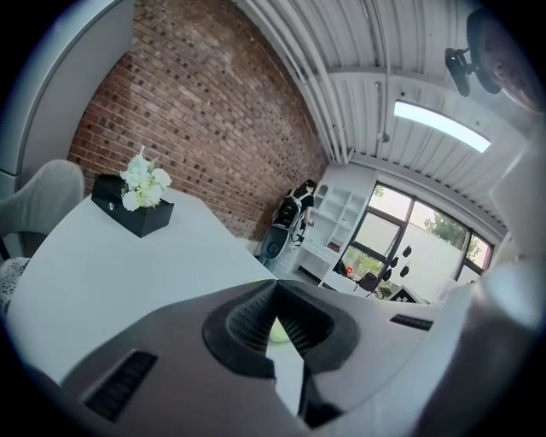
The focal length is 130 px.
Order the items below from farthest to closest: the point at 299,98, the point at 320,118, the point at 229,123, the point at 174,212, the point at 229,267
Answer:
the point at 320,118 → the point at 299,98 → the point at 229,123 → the point at 174,212 → the point at 229,267

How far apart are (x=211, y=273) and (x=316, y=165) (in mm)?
2587

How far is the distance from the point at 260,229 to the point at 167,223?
1.63m

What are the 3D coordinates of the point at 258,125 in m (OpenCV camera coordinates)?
(-0.182, -0.968, 1.189)

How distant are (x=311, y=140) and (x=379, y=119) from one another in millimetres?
1150

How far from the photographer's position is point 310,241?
206.5 cm

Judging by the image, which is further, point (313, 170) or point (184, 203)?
point (313, 170)

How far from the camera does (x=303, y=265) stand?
2.59 metres

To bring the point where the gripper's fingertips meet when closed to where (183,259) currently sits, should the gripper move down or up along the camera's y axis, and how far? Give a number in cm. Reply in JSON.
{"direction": "down", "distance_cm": 5.4}

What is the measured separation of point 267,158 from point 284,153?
31.5 cm

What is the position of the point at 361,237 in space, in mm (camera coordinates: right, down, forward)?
(1862, 457, 2480)

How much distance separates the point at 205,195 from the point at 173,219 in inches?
31.19

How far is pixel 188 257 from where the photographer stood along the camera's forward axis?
0.29 metres

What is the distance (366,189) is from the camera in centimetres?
229.7

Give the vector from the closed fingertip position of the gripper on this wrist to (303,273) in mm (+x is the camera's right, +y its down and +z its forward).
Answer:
(579, 1143, 2438)

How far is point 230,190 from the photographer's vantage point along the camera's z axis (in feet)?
4.33

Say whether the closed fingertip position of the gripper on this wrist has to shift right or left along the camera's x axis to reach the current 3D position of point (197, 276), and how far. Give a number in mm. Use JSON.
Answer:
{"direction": "left", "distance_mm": 186}

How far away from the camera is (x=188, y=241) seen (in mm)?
363

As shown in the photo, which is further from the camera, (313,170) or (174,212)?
(313,170)

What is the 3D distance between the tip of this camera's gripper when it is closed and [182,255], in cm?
30.7

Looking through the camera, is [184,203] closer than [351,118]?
Yes

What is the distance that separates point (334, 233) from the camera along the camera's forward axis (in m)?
2.22

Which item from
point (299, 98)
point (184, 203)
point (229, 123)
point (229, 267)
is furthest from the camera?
point (299, 98)

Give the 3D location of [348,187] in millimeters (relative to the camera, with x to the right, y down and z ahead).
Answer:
(1542, -620, 2477)

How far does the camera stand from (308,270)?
2.52m

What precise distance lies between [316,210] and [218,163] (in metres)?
1.95

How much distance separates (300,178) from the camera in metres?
2.19
